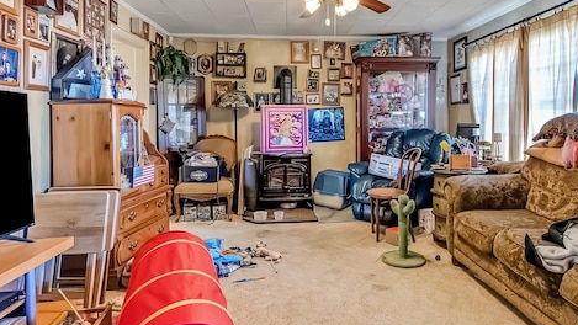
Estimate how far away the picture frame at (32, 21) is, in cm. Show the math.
Edge pixels: (31, 9), (31, 38)
Physical span ≈ 19.1 cm
Span in pixels = 38 − 9 = 29 px
Focal length ≈ 400 px
Distance = focal length × physical span / span in pixels = 400 × 19.1 / 29 = 263.4 cm
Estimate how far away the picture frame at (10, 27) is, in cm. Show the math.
Edge pixels: (10, 14), (10, 43)
Physical span ≈ 17.8 cm
Span in pixels = 43 − 14 = 29 px
Distance = focal length × physical span / span in pixels = 400 × 17.8 / 29 = 245.5 cm
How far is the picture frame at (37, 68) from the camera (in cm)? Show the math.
Edge pixels: (36, 42), (36, 90)
Physical span ≈ 32.3 cm
Span in pixels = 90 − 42 = 48 px
Distance = focal length × physical span / span in pixels = 400 × 32.3 / 48 = 269.2 cm
